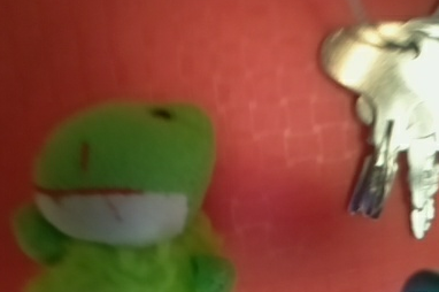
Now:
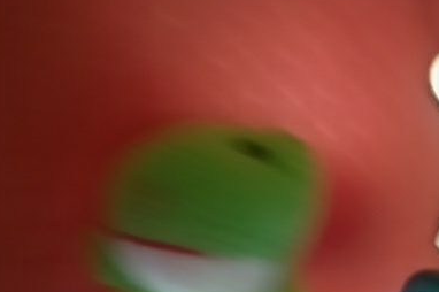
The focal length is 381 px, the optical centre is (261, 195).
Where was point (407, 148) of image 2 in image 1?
[309, 123]
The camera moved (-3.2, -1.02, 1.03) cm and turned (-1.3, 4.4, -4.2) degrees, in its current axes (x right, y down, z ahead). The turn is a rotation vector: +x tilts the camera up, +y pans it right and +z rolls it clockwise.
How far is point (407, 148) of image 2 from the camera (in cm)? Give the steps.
Match in image 1: (309, 123)
Lens distortion: small
Corrected for the turn = (309, 123) rotated by (1.3, -4.4, 4.2) degrees = (285, 117)
Parallax in x = 285 - 407 = -122 px
Pixels from centre = 285 - 261 = 24 px
Depth = (focal length · move right - pixels from centre · move ahead) / parallax = (381 · (-3.2) - 24 · 1.03) / (-122) = (-1219.2 - 24.72) / (-122) = -1243.92 / (-122) = 10.2 cm
